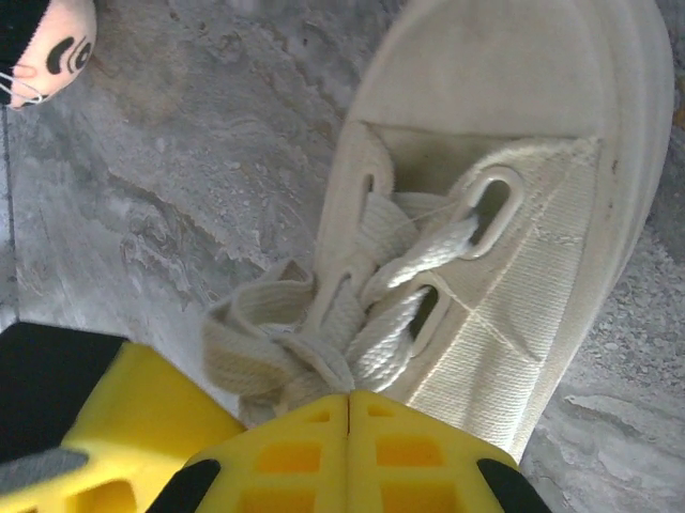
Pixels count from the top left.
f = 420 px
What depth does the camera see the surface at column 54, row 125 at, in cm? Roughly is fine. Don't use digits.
Forty-one centimetres
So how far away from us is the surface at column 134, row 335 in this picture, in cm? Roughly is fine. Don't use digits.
Thirty-five centimetres
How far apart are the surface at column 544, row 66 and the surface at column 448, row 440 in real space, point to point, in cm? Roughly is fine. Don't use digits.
Eight centimetres
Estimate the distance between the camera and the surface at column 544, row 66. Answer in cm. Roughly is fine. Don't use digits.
Nine centimetres
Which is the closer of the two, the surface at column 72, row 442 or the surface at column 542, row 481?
The surface at column 72, row 442
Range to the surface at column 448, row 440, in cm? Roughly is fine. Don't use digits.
Seven centimetres
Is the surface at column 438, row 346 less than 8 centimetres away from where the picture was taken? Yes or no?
No
